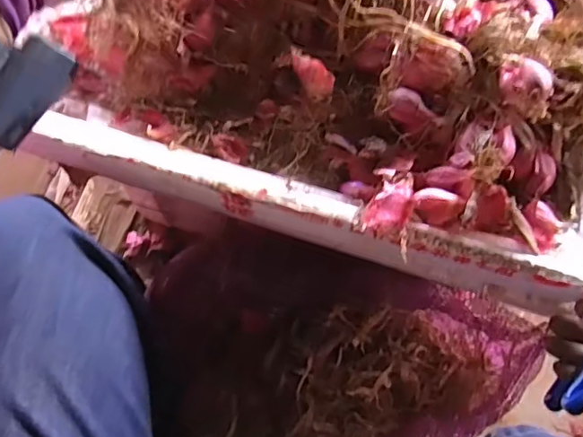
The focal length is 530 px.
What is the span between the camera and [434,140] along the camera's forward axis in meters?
0.420

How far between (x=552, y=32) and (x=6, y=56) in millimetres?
391

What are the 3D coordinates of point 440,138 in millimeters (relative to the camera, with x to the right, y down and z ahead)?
(118, -65, 417)

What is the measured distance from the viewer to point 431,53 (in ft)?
1.311

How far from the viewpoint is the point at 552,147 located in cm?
41.4

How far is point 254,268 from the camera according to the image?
0.535m

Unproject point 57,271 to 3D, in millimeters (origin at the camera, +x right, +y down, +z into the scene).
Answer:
(-164, 35, 370)

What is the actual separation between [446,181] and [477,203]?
0.028 meters

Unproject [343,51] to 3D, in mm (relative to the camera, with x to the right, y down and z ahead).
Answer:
(45, -146, 449)

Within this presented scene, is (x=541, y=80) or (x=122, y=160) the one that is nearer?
(x=541, y=80)

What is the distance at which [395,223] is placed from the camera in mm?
397

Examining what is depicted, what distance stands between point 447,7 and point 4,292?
380 millimetres

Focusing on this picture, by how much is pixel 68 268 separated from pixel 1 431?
107 millimetres

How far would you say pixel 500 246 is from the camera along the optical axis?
40.1 cm

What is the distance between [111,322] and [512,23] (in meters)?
0.380

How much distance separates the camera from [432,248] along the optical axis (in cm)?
40.3

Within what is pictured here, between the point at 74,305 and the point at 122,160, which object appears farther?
the point at 122,160

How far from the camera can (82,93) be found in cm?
46.9

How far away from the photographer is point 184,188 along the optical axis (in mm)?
415
